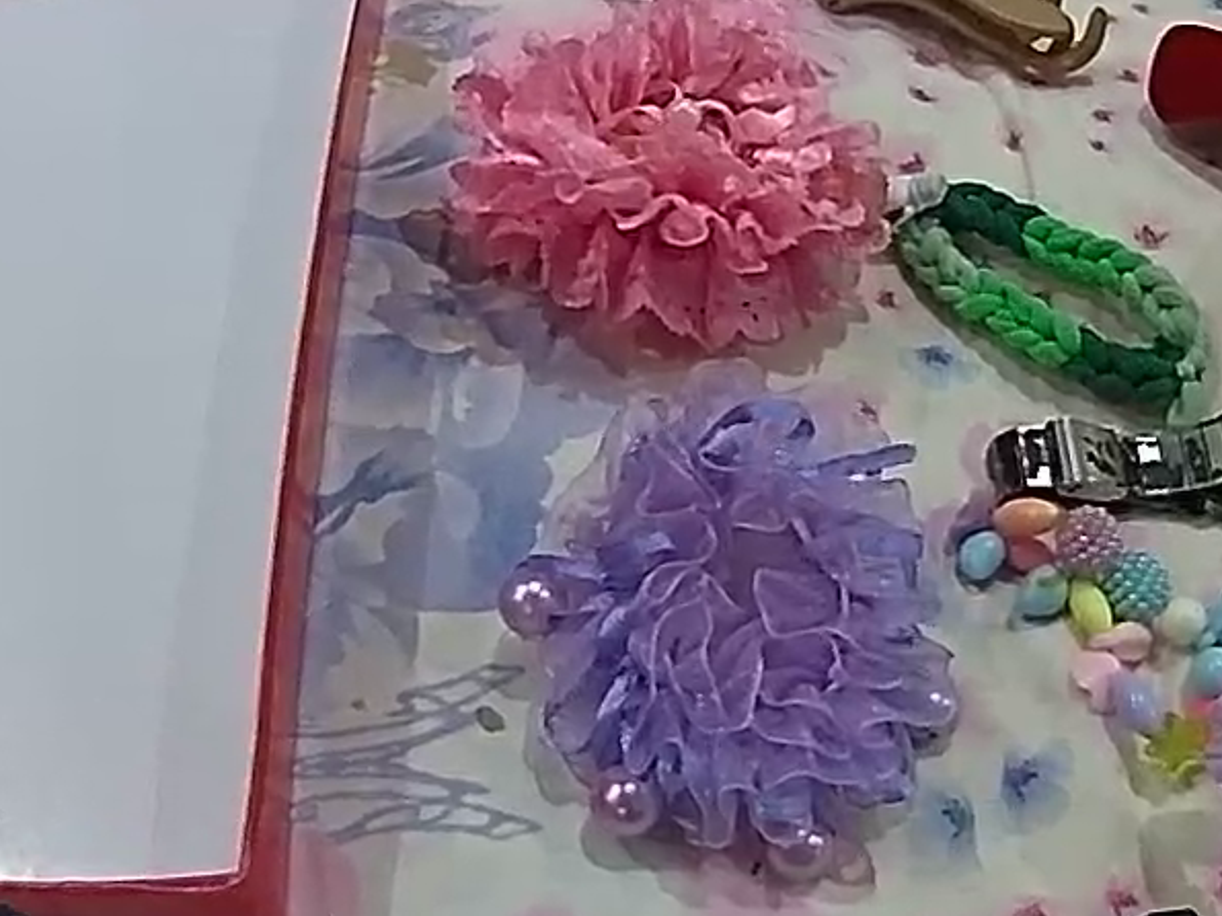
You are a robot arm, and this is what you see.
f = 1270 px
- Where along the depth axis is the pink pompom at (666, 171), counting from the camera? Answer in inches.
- Approx. 9.5 in.
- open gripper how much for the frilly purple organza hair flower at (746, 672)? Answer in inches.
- Approx. 2.7 in.
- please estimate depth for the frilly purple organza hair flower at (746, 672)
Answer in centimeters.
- Approx. 19.2 cm.
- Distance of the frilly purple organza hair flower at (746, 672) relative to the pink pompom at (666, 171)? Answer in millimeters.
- Approx. 106 mm.
